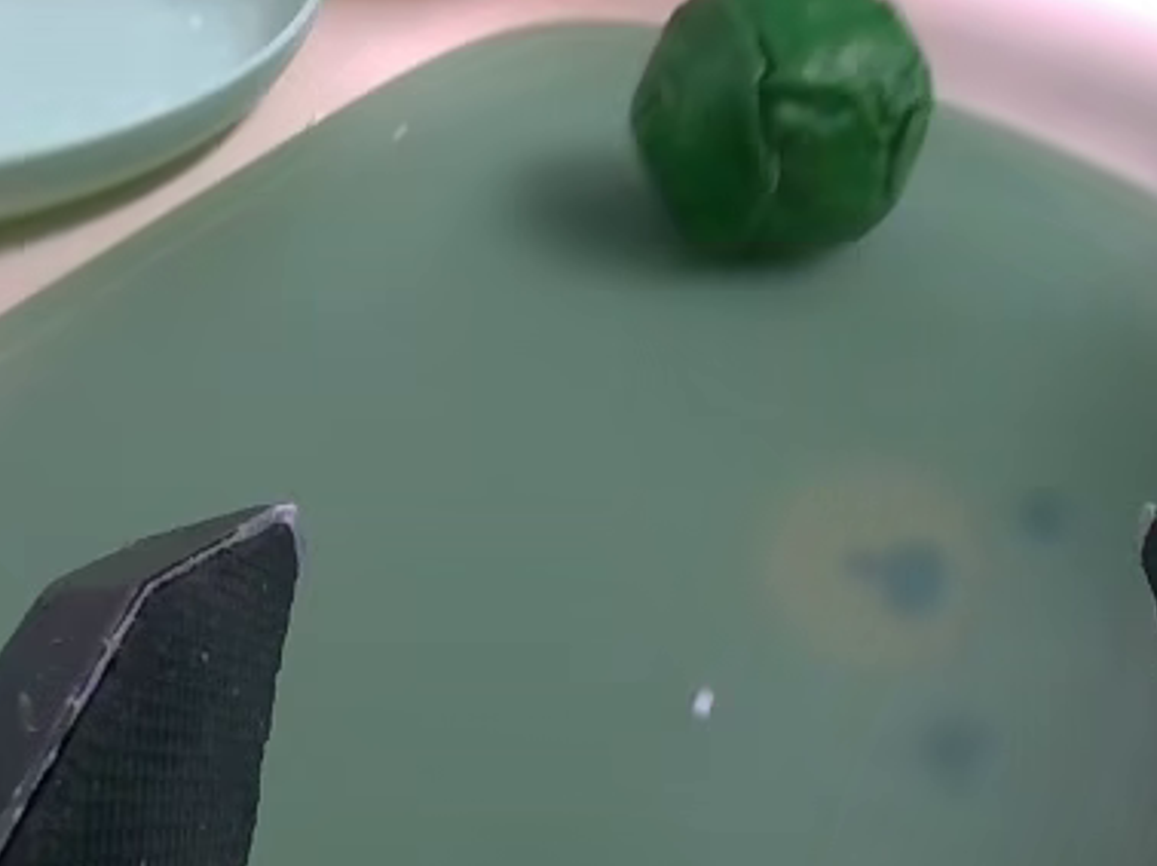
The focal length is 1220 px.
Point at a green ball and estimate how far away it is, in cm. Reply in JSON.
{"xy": [785, 87], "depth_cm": 21.9}
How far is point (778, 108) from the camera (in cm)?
22.0
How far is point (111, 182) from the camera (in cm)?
23.4
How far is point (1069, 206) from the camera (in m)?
0.286
